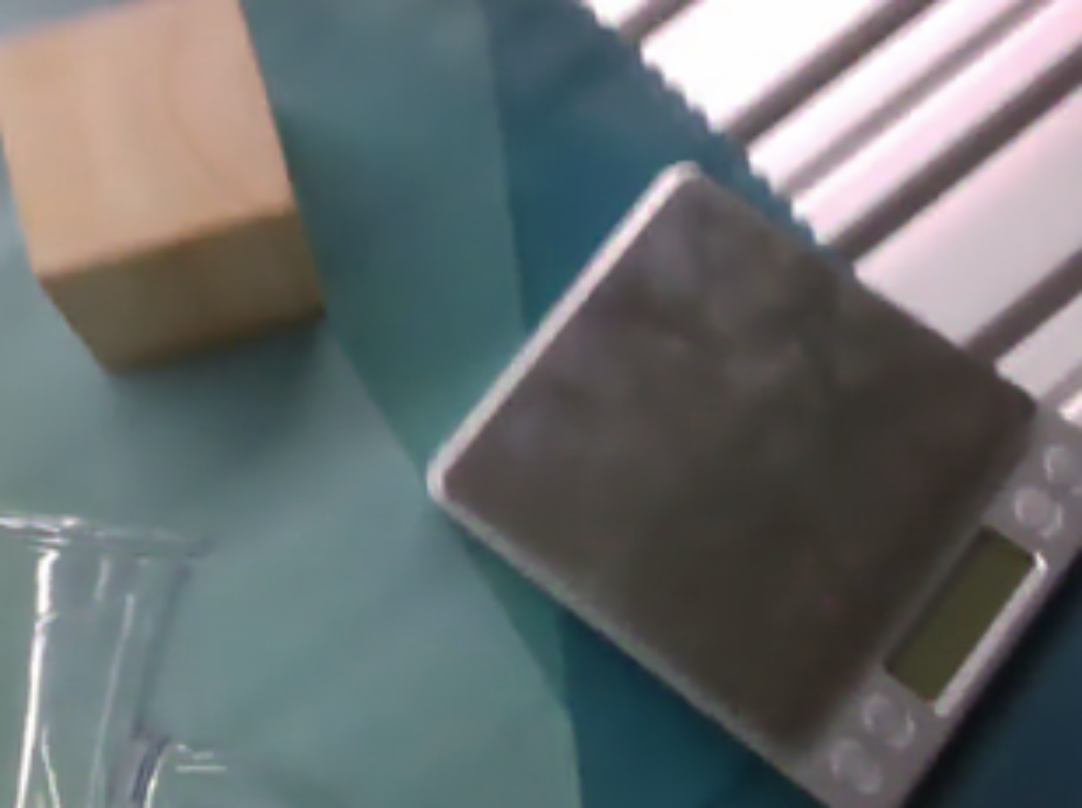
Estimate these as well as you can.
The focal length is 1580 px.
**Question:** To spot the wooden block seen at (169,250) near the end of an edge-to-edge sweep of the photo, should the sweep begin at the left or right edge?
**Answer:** right

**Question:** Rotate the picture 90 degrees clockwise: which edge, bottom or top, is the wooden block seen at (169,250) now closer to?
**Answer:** top

